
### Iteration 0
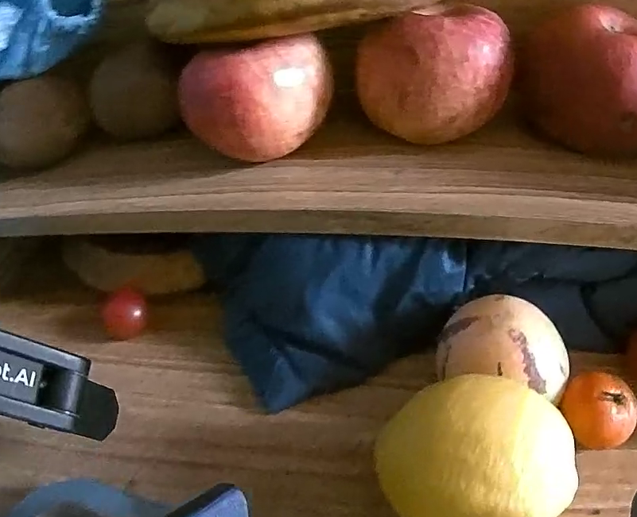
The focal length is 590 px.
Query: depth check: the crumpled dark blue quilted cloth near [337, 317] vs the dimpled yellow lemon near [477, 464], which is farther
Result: The crumpled dark blue quilted cloth is further away.
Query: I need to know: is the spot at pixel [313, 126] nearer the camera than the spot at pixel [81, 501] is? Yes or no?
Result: no
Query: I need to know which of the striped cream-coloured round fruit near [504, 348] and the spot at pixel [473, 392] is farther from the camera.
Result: The striped cream-coloured round fruit near [504, 348] is deeper.
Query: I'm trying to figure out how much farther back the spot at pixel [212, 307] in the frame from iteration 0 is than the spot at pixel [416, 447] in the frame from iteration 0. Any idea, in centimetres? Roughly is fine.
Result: My estimate is 13 centimetres.
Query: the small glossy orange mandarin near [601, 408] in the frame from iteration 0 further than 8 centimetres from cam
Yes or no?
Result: yes

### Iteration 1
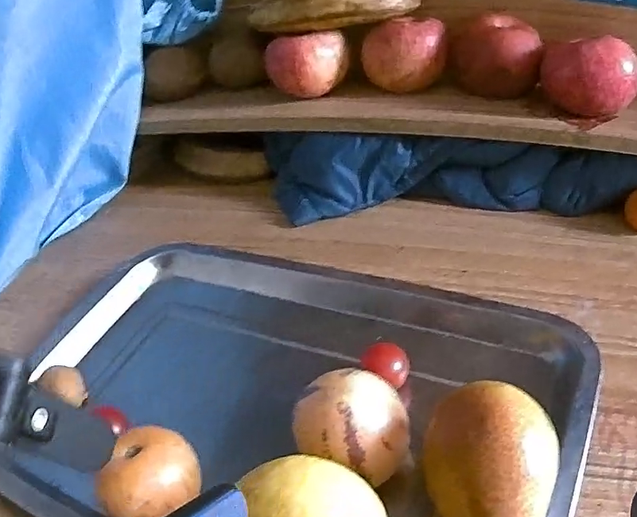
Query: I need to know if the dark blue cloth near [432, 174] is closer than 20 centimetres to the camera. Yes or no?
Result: no
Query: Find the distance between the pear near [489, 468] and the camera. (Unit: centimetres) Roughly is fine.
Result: Roughly 19 centimetres from the viewpoint.

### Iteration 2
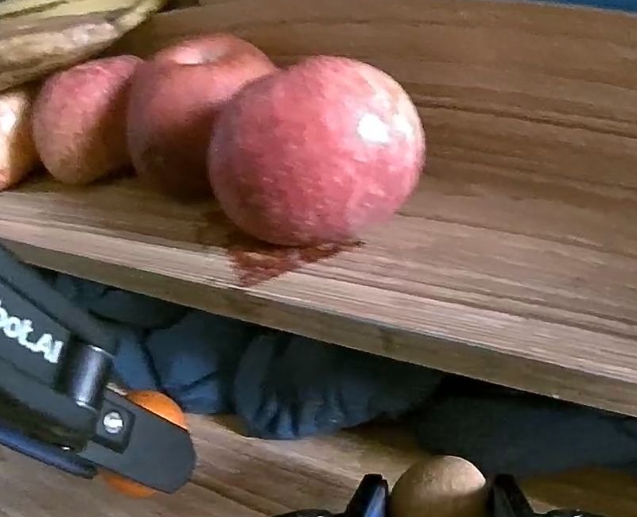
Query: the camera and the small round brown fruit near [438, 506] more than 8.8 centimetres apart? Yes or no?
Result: yes
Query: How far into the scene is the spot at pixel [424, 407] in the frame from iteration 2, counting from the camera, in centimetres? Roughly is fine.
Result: Around 19 centimetres.
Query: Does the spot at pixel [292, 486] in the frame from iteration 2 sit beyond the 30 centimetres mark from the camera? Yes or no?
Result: no
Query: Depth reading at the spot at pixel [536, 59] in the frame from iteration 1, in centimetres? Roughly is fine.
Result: Depth: 39 centimetres.
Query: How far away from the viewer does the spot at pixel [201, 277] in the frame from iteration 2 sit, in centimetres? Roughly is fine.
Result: About 20 centimetres.
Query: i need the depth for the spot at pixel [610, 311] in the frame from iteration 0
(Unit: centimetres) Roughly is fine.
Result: I'd estimate 23 centimetres.
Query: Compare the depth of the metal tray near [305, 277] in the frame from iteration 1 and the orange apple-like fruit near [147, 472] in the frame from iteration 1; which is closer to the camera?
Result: Closer: the orange apple-like fruit
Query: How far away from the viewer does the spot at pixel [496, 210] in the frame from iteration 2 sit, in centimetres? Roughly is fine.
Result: About 20 centimetres.
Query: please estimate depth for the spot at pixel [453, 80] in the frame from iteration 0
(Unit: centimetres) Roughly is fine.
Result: Depth: 22 centimetres.
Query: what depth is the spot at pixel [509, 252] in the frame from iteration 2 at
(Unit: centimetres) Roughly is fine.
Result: Looks like 18 centimetres.
